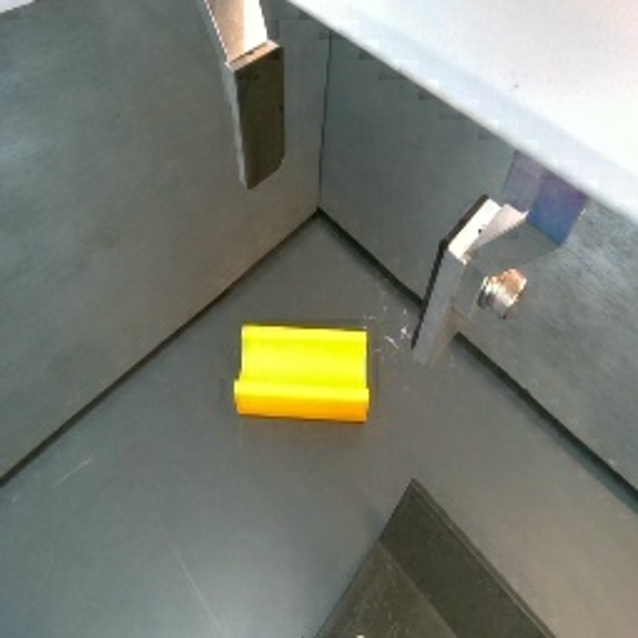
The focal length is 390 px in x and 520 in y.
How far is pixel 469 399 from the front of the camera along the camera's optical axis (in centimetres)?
31.7

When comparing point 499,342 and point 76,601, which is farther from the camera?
point 499,342

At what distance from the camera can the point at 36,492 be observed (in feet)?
0.91

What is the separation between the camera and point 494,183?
324 millimetres

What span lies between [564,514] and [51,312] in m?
0.39

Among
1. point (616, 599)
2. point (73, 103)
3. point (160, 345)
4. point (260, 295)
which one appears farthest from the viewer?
point (260, 295)

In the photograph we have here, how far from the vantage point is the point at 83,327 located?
0.30 meters

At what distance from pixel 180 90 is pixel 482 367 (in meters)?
0.31

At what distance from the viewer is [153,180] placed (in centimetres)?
32.0

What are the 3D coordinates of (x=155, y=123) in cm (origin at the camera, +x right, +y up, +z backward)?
(-12.8, 12.2, -31.8)

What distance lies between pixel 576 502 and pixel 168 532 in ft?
0.95

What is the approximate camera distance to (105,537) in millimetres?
265

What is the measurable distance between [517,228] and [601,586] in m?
0.26

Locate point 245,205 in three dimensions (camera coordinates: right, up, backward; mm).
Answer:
(-61, 81, -363)

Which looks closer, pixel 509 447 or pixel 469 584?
pixel 469 584

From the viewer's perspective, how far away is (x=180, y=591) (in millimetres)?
250

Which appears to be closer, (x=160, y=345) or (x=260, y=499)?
(x=260, y=499)

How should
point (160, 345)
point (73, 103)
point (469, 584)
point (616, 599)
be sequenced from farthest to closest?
point (160, 345), point (73, 103), point (616, 599), point (469, 584)

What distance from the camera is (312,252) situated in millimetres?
391

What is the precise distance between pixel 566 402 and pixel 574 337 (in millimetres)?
38

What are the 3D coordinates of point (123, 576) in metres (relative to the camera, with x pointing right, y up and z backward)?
(-0.124, -0.126, -0.254)

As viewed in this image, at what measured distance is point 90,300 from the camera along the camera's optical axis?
300 mm

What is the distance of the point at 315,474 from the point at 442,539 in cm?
9.3
